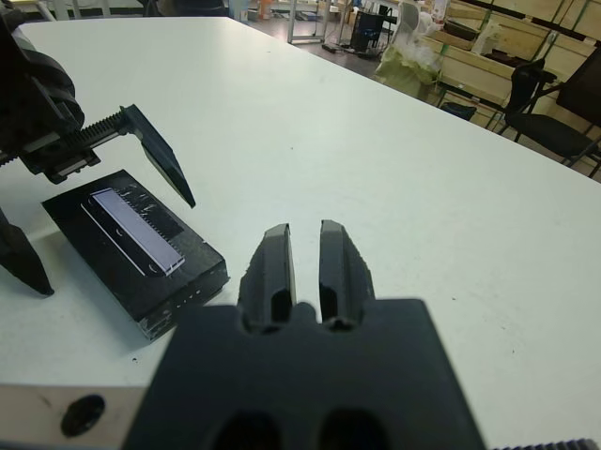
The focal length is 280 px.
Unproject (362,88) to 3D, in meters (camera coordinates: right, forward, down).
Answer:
(0.104, 0.563, -0.308)

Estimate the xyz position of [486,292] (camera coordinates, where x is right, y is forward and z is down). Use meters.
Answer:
(0.141, 0.223, 0.042)

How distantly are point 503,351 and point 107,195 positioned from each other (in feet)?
0.96

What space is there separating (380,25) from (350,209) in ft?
14.88

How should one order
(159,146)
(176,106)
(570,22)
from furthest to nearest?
(570,22) → (176,106) → (159,146)

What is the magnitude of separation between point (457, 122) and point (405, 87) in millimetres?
1990

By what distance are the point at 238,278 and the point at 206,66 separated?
478 millimetres

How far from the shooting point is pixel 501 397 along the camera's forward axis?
165 mm

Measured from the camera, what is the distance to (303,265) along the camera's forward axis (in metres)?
0.21

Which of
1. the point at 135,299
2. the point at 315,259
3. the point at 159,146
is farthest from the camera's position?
the point at 315,259

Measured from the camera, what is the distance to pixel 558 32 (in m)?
1.79

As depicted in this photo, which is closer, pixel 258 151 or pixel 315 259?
pixel 315 259

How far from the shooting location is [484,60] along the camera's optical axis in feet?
6.59

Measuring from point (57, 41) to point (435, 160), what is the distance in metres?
0.68

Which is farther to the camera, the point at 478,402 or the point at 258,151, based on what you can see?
the point at 258,151

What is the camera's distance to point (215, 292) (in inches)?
7.03

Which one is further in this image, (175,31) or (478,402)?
(175,31)

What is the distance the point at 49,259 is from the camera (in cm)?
17.7

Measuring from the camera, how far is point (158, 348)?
0.15 meters

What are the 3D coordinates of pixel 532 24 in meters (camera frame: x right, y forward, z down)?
(1.600, 1.925, -1.554)

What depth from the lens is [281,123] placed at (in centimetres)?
38.1

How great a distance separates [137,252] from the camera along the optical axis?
167 mm

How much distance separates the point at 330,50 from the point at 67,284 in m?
4.37
